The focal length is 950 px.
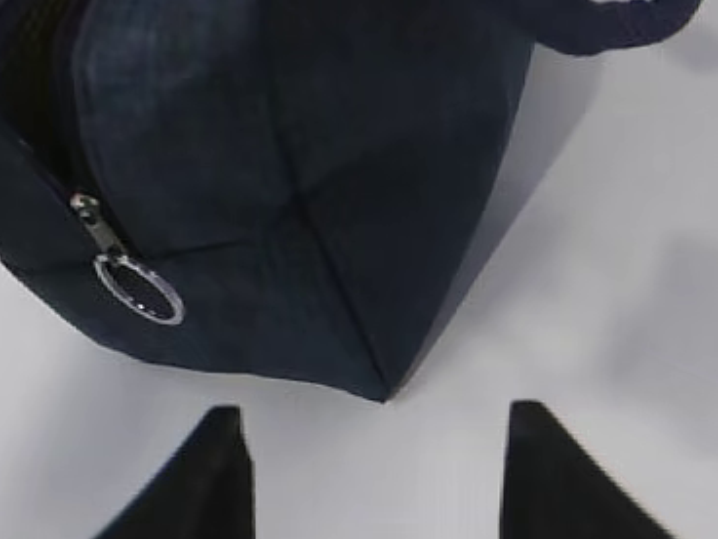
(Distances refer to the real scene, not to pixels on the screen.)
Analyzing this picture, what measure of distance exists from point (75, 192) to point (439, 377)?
0.467ft

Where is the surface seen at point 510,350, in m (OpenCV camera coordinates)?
(0.052, 0.028, 0.328)

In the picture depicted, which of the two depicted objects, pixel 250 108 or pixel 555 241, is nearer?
pixel 250 108

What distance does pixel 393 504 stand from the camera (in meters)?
0.314

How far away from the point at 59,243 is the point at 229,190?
0.060 m

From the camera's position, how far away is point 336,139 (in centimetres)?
24.7

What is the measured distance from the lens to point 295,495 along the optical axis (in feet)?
1.067

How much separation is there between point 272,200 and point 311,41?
47 millimetres

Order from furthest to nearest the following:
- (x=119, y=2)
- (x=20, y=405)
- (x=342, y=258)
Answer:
(x=20, y=405) → (x=342, y=258) → (x=119, y=2)

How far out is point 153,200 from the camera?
0.245 m

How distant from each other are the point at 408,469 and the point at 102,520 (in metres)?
0.112

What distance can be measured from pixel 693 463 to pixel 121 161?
0.190m

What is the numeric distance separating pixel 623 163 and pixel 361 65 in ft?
0.488

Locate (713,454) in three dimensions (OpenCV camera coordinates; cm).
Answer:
(10.8, 5.6, 29.1)

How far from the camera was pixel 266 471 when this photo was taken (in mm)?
333

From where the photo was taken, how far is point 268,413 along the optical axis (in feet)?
1.128

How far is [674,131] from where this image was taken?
1.149 ft

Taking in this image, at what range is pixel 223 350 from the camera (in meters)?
0.325

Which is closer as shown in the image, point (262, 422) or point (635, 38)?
point (635, 38)

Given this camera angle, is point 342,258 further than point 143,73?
Yes

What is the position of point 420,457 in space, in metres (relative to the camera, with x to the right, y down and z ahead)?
(0.020, 0.063, 0.318)

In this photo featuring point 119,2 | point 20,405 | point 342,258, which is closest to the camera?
point 119,2

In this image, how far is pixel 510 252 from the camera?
346 mm
